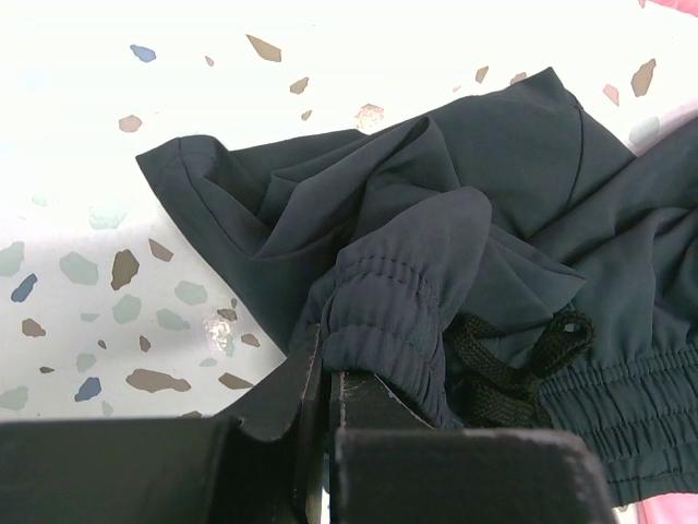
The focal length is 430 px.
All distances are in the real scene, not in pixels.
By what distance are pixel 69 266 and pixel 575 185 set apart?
0.254 meters

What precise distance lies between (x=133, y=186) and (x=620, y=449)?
0.893 feet

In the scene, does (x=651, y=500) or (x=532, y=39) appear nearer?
(x=532, y=39)

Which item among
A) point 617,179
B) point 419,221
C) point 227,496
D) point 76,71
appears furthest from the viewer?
point 617,179

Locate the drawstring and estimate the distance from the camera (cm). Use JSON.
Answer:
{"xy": [554, 350], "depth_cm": 19.8}

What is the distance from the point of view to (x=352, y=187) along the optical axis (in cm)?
19.1

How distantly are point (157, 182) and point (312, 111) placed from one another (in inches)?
3.13

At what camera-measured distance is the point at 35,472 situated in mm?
31

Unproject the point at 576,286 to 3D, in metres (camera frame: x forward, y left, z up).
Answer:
(0.203, -0.106, -0.010)

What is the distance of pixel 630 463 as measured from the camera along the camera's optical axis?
21.5 cm

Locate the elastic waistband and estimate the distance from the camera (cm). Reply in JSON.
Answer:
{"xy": [382, 306], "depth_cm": 12.0}

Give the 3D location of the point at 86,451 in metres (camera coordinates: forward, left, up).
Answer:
(0.032, 0.020, -0.014)

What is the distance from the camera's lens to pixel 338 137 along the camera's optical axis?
0.208 m

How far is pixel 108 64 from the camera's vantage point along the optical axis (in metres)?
0.189

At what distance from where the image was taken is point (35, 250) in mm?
199

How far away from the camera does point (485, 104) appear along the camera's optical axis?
7.96 inches

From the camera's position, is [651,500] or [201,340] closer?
[201,340]

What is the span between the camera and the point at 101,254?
8.01 inches

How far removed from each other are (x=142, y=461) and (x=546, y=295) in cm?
20.3
